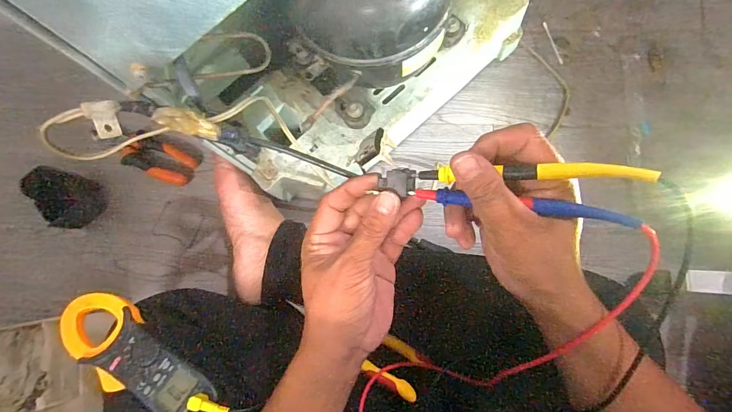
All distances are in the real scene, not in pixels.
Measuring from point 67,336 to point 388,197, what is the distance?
35.3 cm

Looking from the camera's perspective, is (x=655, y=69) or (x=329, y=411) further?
(x=655, y=69)

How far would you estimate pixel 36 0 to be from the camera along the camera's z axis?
18.9 cm

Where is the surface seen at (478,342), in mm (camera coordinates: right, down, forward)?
(122, 147, 411)

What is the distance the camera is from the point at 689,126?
0.527 m

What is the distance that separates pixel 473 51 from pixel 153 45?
0.404m

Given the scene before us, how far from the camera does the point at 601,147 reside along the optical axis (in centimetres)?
52.6

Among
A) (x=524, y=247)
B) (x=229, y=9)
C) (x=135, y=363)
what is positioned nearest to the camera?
(x=524, y=247)

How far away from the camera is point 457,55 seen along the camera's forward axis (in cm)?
50.7

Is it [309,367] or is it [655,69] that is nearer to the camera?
[309,367]

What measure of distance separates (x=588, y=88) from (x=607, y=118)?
0.168 feet

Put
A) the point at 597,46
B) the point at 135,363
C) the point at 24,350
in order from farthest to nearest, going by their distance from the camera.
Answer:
the point at 597,46, the point at 24,350, the point at 135,363

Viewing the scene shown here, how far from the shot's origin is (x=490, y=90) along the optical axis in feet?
1.822

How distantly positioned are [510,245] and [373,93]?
1.068ft

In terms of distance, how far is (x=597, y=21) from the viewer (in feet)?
1.882

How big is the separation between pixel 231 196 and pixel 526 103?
0.431m

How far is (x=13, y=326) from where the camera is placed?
497 millimetres

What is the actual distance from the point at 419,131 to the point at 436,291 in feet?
0.802

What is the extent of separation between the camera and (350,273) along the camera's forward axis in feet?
0.889

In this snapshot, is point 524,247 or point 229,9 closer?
point 524,247

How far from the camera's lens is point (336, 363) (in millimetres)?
278

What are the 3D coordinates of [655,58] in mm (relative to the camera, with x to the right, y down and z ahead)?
(411, -209, 541)

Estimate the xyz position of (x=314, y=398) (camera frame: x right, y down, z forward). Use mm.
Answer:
(-38, 141, 279)
